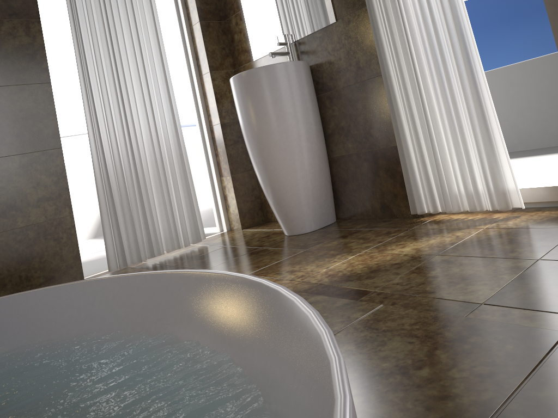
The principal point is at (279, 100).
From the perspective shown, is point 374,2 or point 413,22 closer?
point 413,22

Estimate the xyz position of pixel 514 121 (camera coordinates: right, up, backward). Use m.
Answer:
(2.20, -0.20, -4.41)

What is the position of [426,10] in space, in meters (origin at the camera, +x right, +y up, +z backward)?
(0.66, 0.40, -2.09)

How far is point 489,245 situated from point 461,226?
34 cm

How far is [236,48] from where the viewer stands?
326 centimetres

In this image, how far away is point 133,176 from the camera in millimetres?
2680

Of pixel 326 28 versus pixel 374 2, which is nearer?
pixel 374 2

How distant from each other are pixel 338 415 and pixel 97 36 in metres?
2.60

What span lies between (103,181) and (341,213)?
4.37ft

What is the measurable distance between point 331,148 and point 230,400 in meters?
1.94

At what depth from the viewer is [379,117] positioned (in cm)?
238

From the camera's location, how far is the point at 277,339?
2.59 ft

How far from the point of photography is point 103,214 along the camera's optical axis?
8.20 ft

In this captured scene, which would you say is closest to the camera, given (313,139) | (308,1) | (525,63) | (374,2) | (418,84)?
(418,84)

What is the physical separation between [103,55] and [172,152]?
70cm

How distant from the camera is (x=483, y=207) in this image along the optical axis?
197cm

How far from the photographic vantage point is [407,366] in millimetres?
667

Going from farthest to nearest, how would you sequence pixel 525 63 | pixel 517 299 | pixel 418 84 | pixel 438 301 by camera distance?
pixel 525 63 > pixel 418 84 > pixel 438 301 > pixel 517 299

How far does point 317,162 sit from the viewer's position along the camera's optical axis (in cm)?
249

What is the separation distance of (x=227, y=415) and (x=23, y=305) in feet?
3.04

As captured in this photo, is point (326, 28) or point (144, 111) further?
point (144, 111)

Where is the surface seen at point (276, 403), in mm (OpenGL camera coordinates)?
(-4, -448, -695)

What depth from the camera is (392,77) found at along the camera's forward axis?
88.8 inches
